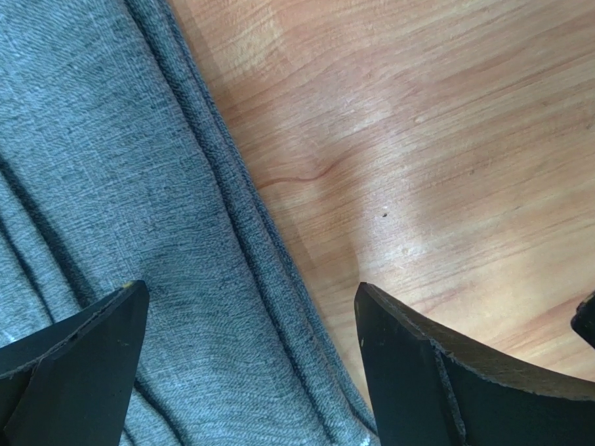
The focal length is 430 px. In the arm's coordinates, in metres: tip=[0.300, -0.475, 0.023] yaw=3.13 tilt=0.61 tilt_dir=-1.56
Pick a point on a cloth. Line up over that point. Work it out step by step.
Cloth: pixel (25, 147)
Spot straight below the gripper: (251, 293)
Gap right in the image ≈ -0.076 m
Gap up in the image ≈ 0.049 m
Image right, in the arm's axes = (cos(yaw), sin(yaw)) = (cos(3.13), sin(3.13)) = (-1.000, 0.012)
Image up, in the arm's axes = (-sin(yaw), cos(yaw)) = (-0.012, -1.000)
Move = gap right · image right + gap up · image up = -0.076 · (-1.000, 0.012) + 0.049 · (-0.012, -1.000) = (0.075, -0.050) m
Target = tip + move = (0.300, -0.475) + (0.075, -0.050) = (0.375, -0.525) m
Distance to move = √(0.075² + (-0.050)²) = 0.090 m
Lined up before moving (within 0.02 m)? 0.090 ≥ 0.02, so no
